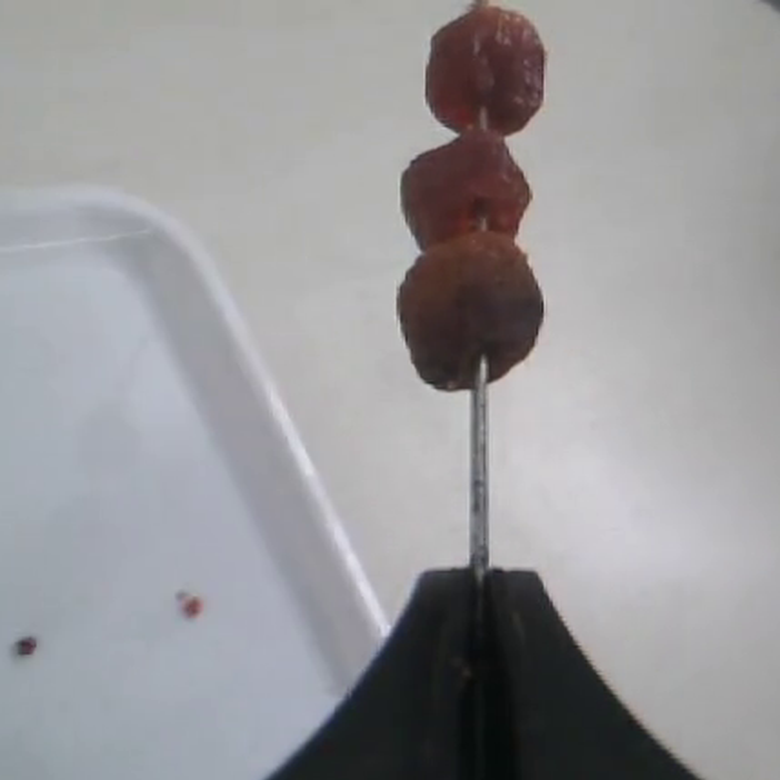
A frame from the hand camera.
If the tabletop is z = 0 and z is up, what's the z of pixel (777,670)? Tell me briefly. It's 0 millimetres up.
